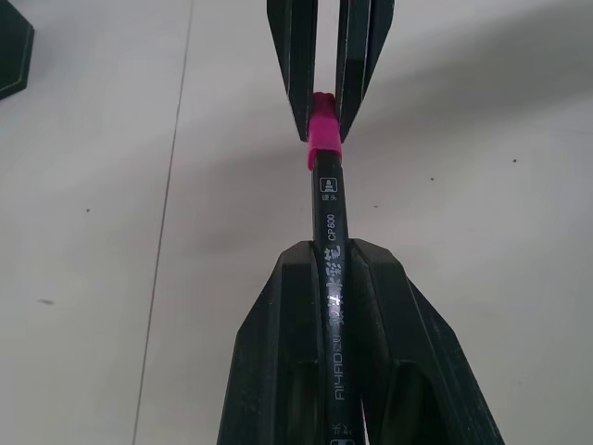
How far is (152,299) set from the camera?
0.230 metres

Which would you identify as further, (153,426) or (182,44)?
(182,44)

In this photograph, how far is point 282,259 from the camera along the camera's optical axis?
0.265 feet

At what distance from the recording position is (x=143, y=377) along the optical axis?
208 mm

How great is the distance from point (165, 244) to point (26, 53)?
1.225ft

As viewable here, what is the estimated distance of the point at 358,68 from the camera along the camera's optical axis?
0.363 feet

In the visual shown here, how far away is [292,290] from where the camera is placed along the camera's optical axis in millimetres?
68

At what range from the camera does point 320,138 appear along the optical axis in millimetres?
114

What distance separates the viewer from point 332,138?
11.4 cm

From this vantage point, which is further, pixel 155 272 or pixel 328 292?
pixel 155 272

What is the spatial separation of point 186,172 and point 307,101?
0.174 metres

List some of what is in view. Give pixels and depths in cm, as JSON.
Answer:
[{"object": "thin black plastic marker", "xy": [330, 231], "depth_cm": 9.0}]

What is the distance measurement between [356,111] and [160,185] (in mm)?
196

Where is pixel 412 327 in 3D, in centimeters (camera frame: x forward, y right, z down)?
(6.2, 1.9, 1.8)

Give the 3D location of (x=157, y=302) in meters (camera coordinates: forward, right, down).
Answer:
(0.228, -0.089, 0.050)

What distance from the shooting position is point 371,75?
113 millimetres

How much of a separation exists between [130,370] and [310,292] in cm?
19.1

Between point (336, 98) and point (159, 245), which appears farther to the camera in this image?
point (159, 245)
